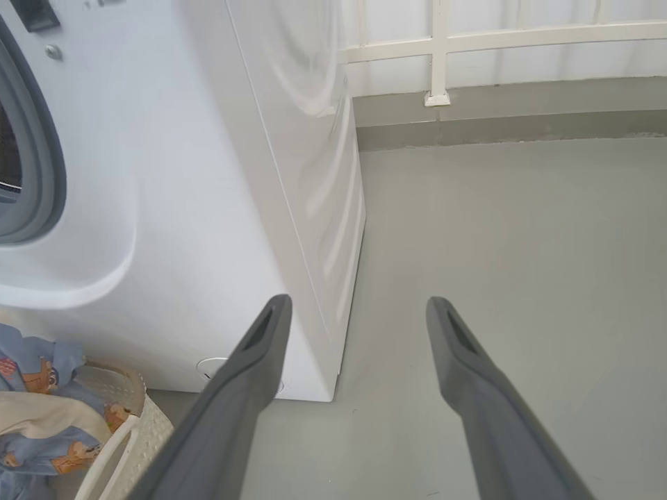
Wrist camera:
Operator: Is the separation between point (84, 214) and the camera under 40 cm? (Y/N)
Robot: Y
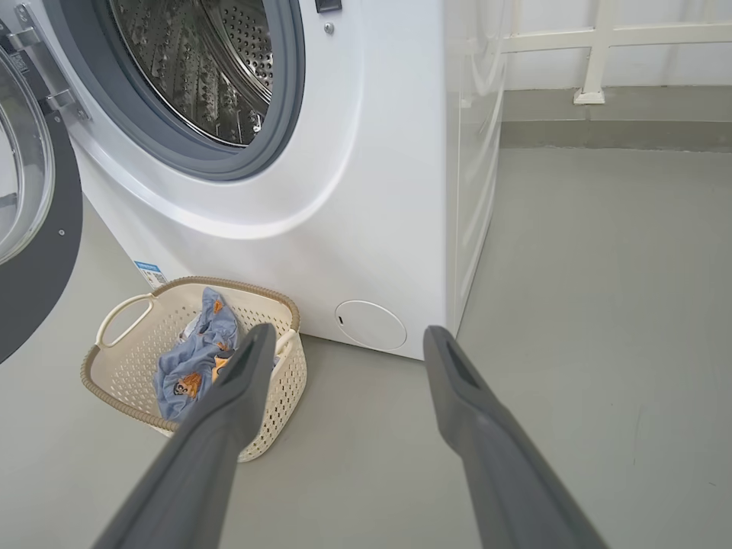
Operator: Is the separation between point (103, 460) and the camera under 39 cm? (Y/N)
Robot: N
